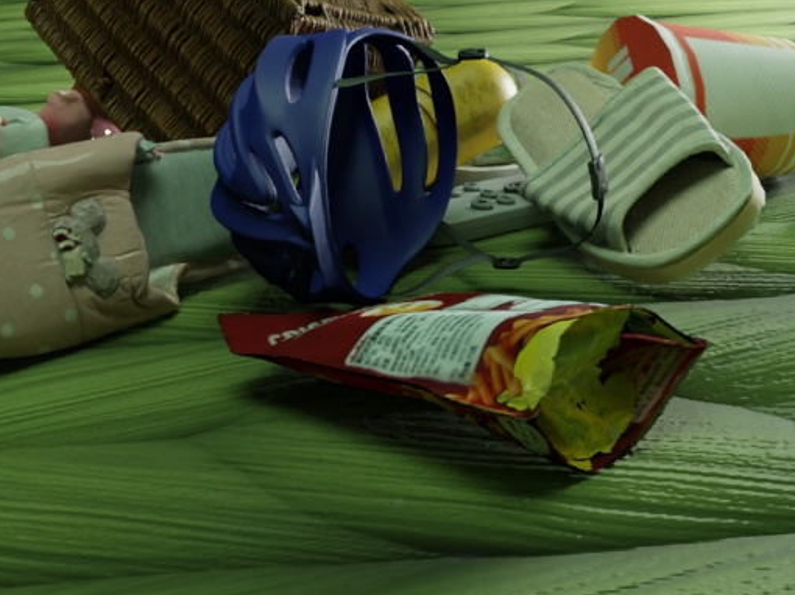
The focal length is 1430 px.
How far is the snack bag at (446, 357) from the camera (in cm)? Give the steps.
Edges: (224, 313), (628, 451)
True size parallel to the image plane ≈ 19.7 cm
Size in the image = √((628 - 224)² + (451 - 313)²) = 427 px
Distance = focal length × true size / size in the image = 1430 × 19.7 / 427 = 66.0 cm
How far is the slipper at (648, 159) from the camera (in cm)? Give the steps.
Edges: (525, 80), (709, 264)
True size parallel to the image plane ≈ 15.9 cm
Size in the image = √((709 - 525)² + (264 - 80)²) = 260 px
Distance = focal length × true size / size in the image = 1430 × 15.9 / 260 = 87.5 cm
